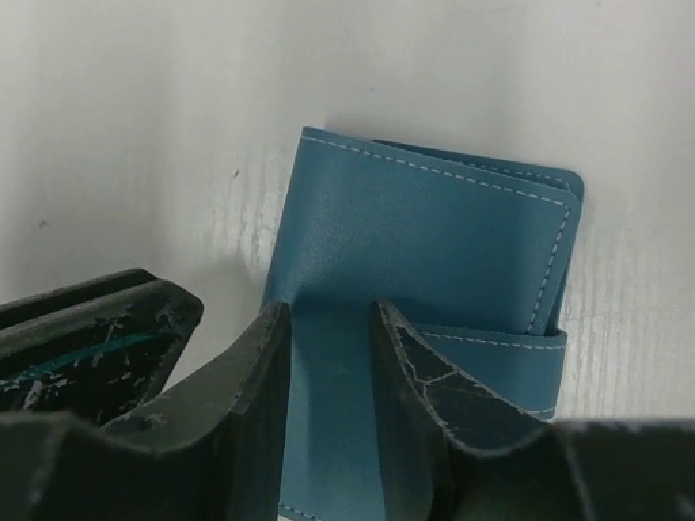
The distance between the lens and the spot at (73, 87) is 18.5 cm.
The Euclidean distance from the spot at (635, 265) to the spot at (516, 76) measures 5.9 cm.
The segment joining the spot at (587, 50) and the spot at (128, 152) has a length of 13.6 cm.
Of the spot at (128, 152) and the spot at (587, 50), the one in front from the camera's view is the spot at (587, 50).
